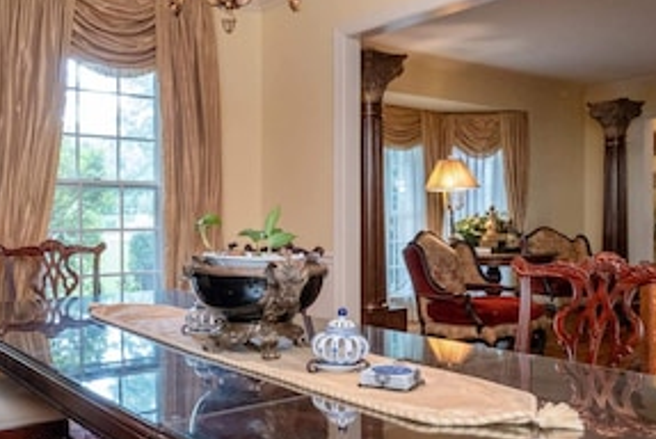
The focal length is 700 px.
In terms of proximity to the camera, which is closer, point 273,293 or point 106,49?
point 273,293

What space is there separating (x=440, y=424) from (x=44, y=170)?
3032 millimetres

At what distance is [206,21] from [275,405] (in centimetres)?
354

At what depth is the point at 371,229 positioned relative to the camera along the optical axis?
496 cm

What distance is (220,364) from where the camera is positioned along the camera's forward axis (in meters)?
1.64

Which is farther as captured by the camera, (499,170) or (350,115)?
(499,170)

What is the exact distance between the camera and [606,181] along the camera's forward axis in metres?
7.53

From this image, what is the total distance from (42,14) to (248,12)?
1442 millimetres

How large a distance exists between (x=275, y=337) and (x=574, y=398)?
27.0 inches

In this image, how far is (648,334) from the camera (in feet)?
7.11

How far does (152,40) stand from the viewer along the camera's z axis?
412cm

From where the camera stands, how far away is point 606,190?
24.7 ft

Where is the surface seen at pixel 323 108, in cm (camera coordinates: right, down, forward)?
(-4, -66, 423)

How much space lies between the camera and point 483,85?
22.5 feet

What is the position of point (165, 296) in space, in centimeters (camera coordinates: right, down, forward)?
(-73, 34, 307)

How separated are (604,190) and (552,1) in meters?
3.30

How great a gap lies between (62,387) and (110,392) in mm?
157

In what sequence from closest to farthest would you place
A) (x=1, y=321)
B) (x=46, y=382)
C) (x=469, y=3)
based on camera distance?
1. (x=46, y=382)
2. (x=1, y=321)
3. (x=469, y=3)

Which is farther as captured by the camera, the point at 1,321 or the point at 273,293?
the point at 1,321

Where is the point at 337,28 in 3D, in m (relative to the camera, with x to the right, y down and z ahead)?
(0.04, -1.10, 4.14)

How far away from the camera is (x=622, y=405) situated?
1.39 m

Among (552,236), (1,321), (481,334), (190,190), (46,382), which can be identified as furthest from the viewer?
(552,236)

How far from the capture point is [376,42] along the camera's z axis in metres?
5.59
